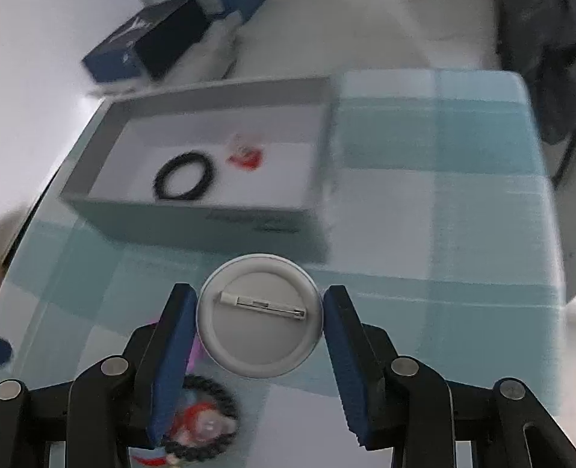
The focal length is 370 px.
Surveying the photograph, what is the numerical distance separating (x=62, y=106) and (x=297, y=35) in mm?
802

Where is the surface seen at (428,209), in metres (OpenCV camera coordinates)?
(0.088, -0.014, 0.221)

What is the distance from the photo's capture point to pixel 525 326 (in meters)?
0.169

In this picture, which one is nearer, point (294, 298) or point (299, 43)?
point (294, 298)

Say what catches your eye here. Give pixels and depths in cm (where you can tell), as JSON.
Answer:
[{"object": "black bead bracelet", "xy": [184, 175]}, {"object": "grey box", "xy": [204, 217], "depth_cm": 19.8}, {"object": "round white pin badge", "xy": [259, 338], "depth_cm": 11.6}, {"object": "teal checked tablecloth", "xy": [433, 214], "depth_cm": 21.9}]

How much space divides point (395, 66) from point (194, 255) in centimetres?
90.4

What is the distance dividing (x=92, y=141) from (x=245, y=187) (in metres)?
0.126

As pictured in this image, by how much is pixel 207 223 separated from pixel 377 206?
0.350 ft

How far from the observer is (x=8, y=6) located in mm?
663

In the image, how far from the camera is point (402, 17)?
1.042m

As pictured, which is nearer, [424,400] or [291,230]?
[424,400]

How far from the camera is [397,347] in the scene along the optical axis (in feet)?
0.617

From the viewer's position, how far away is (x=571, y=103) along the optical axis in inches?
11.63

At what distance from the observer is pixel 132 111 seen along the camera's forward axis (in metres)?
0.274

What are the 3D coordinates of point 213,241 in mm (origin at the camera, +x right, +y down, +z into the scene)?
(-46, 5, 228)

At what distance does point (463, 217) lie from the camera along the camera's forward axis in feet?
0.694

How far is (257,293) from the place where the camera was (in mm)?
120

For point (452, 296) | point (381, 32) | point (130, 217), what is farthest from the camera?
point (381, 32)
